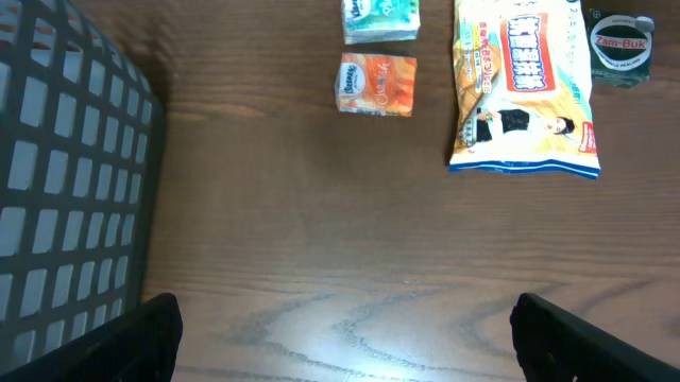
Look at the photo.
Relative to the mint-green packet at <378, 20>, the small dark green packet at <619, 32> is on the right in the image.
On the horizontal axis of the image, the orange Kleenex pack is positioned relative to the gripper on the right.
